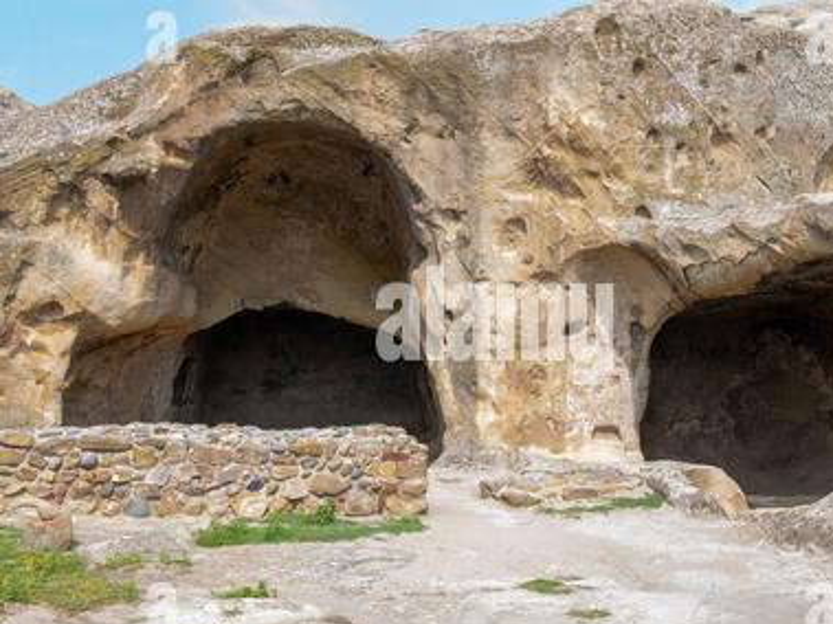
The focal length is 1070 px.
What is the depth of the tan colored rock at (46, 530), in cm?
705.5
